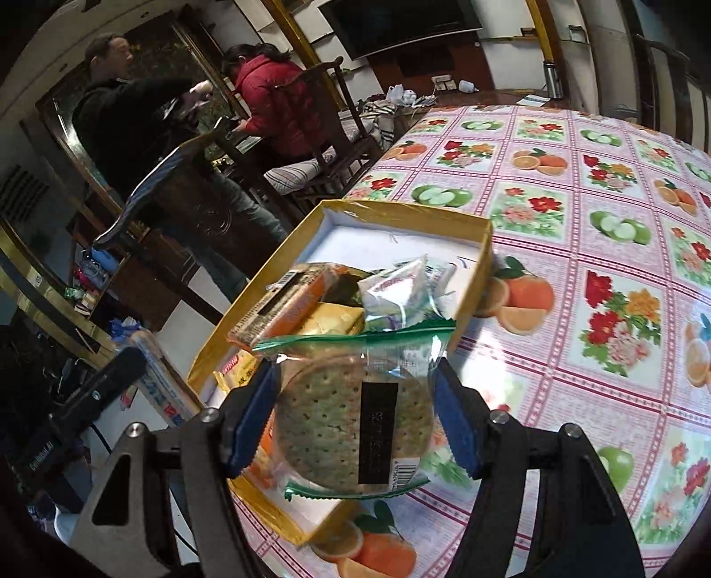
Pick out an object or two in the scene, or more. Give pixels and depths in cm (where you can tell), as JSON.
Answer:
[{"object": "round biscuit packet", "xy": [351, 423], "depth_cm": 9.3}, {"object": "fruit-print tablecloth", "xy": [622, 249]}, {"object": "yellow box", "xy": [476, 278], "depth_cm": 18.9}]

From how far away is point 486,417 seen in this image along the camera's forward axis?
7.0cm

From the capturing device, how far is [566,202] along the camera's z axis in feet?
0.705

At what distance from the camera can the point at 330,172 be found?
3.652 ft

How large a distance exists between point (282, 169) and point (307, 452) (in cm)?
117.6

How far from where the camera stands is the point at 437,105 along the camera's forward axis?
1.598m

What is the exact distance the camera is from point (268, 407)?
0.088 metres

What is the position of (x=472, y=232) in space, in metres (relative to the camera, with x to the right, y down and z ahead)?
(0.103, -0.052, 0.216)

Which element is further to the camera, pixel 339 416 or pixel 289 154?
pixel 289 154

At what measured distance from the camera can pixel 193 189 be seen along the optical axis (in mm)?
452

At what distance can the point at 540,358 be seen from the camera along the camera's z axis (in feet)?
0.500

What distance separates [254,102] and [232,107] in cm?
213.1

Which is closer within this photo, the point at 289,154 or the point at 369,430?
the point at 369,430

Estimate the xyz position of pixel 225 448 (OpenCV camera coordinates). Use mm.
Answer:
(-35, 43, 61)

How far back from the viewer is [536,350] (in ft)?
0.514

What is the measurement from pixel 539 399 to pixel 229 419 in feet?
0.572

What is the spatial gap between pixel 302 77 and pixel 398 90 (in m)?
1.394

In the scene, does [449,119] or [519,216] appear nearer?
[519,216]
